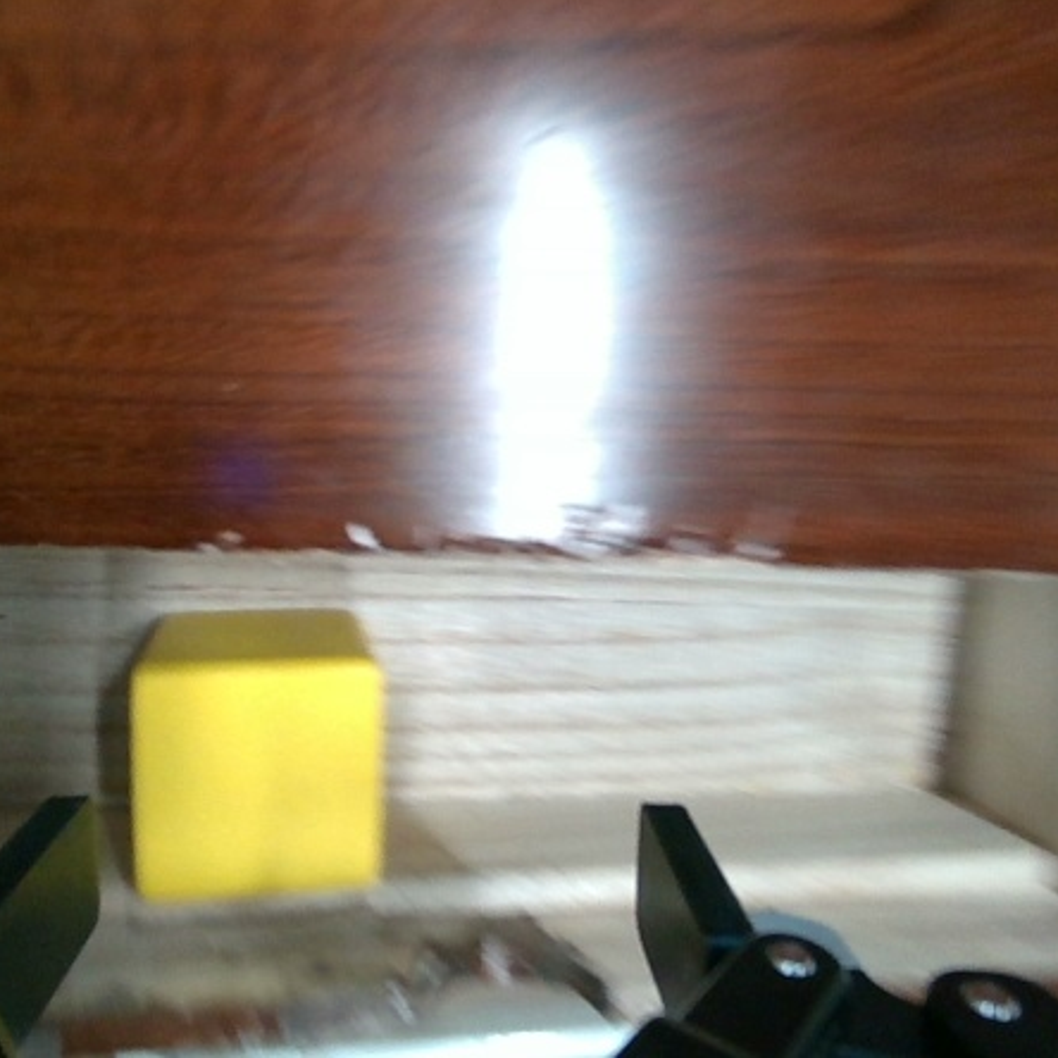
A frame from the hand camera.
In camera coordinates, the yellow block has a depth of 17.9 centimeters.
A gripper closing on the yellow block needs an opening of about 4.8 centimeters.
